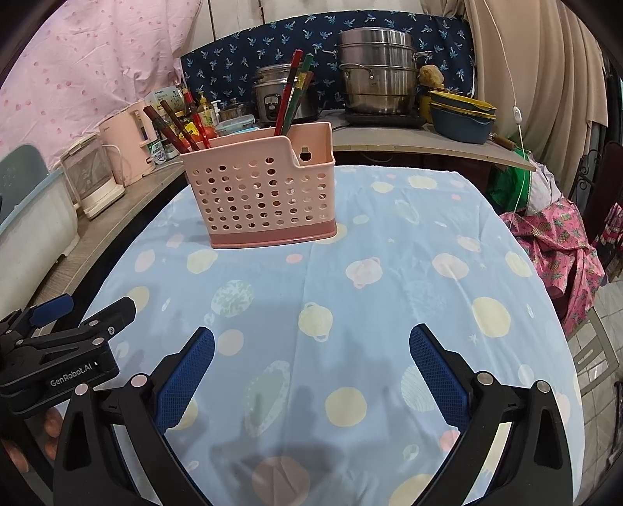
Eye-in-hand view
The 3D distance between the dark red chopsticks at column 163, row 126 and the spot at column 470, row 219 comes to forty-six centimetres.
Looking through the camera, the dark red chopsticks at column 163, row 126 is about twenty-one centimetres away.
Measured from the camera, the spot at column 310, row 99 is seventy-nine centimetres away.
From the lens, the spot at column 409, row 218 is about thirty-four centimetres away.
